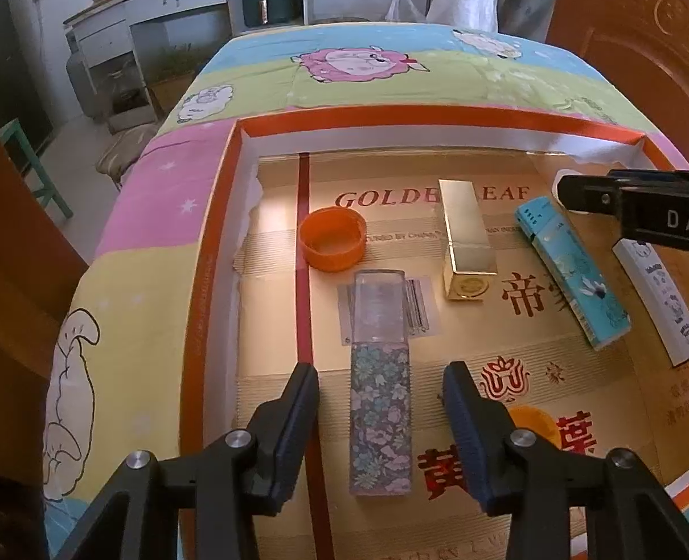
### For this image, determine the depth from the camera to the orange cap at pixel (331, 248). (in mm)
161 millimeters.

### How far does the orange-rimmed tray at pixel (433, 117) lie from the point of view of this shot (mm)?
186 millimeters.

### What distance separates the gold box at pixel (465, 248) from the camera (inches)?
5 inches.

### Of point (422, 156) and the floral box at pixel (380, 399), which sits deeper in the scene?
Point (422, 156).

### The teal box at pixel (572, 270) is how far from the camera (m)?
0.14 meters.

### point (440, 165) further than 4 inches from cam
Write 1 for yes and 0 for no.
1

